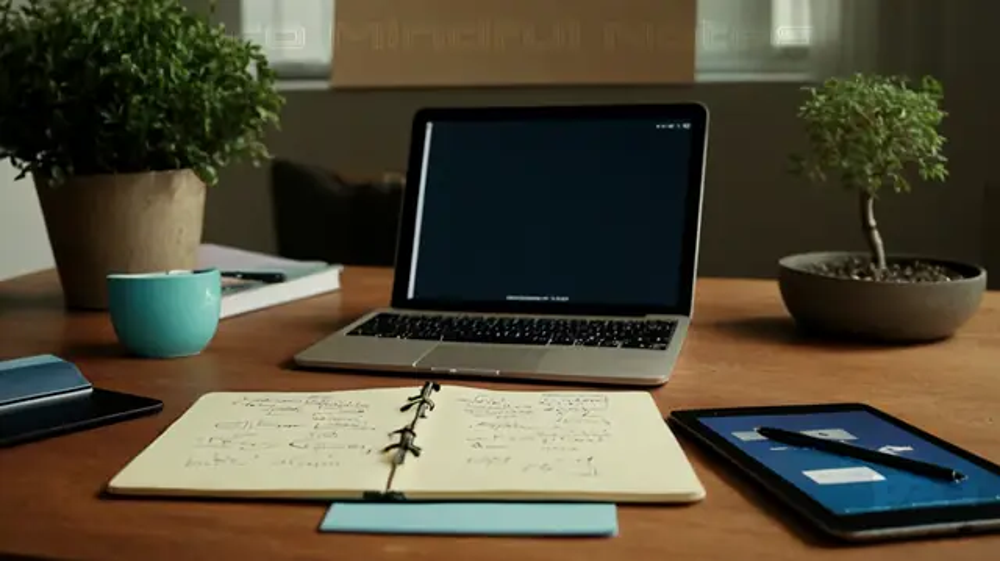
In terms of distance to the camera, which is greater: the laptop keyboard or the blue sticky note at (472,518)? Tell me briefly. The laptop keyboard is further.
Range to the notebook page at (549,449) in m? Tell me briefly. About 1.03 metres.
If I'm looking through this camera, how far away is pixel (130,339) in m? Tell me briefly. Depth: 1.27 metres.
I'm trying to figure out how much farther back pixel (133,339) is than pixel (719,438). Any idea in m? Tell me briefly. Estimated 0.23 metres.
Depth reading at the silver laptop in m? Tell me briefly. It's roughly 1.41 metres from the lens.
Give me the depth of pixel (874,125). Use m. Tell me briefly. About 1.28 metres.
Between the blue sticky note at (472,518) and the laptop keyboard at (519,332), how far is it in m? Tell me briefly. I'd say 0.39 metres.
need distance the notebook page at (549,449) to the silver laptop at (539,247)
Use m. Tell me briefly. It's about 0.41 metres.
